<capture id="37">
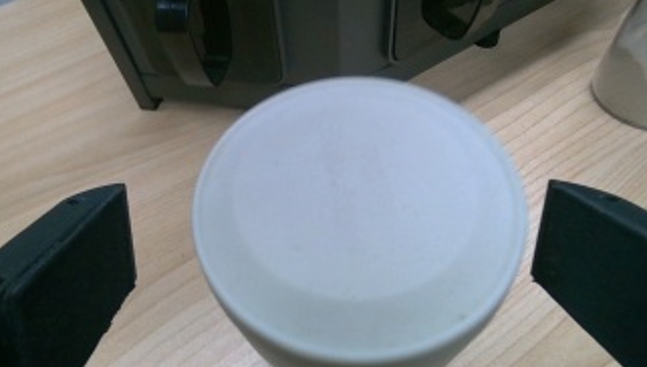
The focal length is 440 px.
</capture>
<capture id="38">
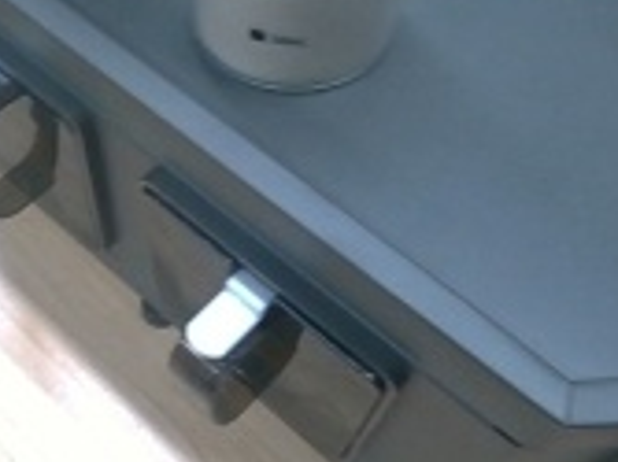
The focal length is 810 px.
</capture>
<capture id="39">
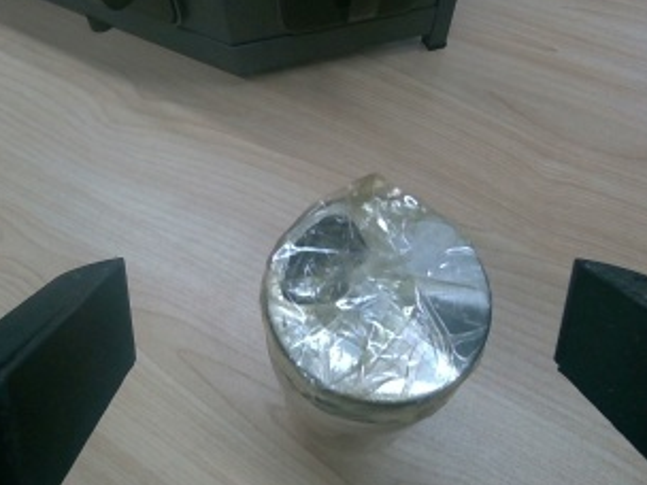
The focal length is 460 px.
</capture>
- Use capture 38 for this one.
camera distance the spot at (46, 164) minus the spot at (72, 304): -49 mm
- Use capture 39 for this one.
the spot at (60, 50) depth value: 304 mm
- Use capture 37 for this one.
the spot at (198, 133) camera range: 261 mm
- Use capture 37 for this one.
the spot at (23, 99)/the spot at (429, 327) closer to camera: The spot at (429, 327)
